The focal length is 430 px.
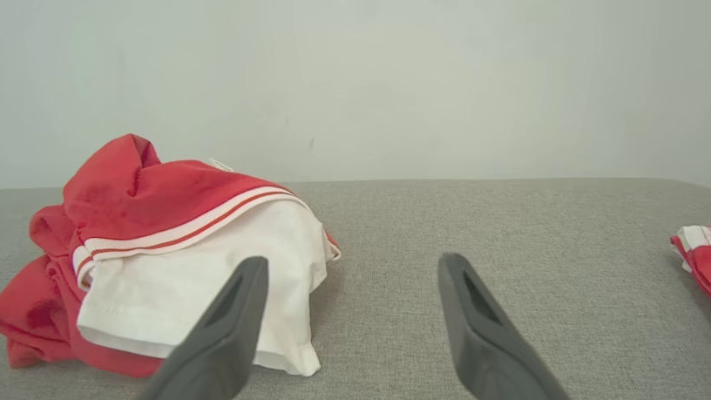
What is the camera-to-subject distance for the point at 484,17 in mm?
560

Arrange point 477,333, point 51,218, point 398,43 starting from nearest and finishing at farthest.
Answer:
point 477,333 < point 51,218 < point 398,43

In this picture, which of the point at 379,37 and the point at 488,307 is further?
the point at 379,37

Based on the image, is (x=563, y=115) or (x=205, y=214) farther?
(x=563, y=115)

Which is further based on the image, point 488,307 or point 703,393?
point 703,393

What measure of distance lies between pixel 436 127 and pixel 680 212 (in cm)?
32.1

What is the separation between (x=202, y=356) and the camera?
3.02 inches

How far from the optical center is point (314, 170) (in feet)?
2.18

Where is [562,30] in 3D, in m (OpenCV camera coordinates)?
(0.260, -0.212, 0.552)

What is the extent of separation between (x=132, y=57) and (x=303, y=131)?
0.26m

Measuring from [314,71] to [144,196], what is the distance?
410 millimetres

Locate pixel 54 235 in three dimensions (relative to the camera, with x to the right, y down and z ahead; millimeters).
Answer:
(-187, 22, 266)

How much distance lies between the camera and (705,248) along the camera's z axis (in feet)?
0.87

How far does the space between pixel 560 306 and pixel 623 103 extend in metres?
0.43

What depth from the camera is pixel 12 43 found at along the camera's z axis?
655mm

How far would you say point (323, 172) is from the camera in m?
0.66

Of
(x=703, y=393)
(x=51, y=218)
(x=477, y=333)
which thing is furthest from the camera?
(x=51, y=218)

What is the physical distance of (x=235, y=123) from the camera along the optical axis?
2.149 feet

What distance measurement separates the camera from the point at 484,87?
58.9 cm

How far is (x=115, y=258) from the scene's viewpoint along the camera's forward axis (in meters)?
0.23

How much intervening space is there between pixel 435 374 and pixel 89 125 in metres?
0.69

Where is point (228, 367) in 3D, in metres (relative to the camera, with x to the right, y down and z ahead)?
(-0.025, 0.033, 0.081)

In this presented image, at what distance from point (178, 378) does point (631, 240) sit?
13.93 inches
